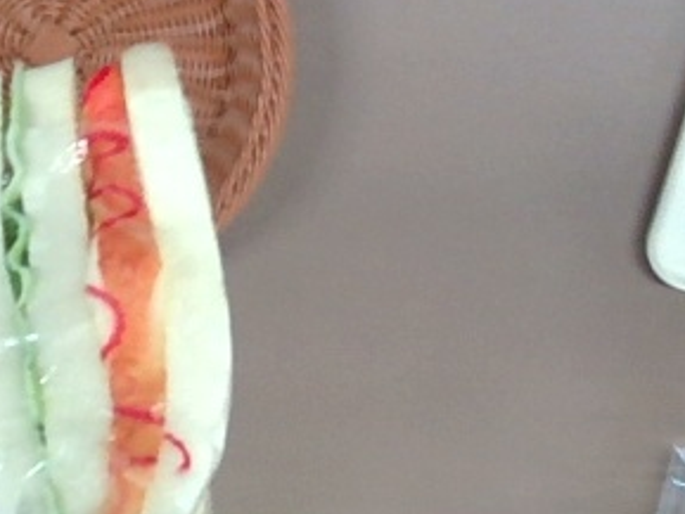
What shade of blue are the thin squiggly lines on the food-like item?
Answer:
They're red, not blue.
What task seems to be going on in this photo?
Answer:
Something is probably being picked up from or placed into a container on a table.
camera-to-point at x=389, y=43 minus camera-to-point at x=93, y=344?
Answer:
Around 43.8 centimeters.
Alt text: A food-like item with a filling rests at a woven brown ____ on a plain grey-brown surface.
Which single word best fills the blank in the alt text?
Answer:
Basket
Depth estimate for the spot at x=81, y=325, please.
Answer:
Around 13.8 centimeters.
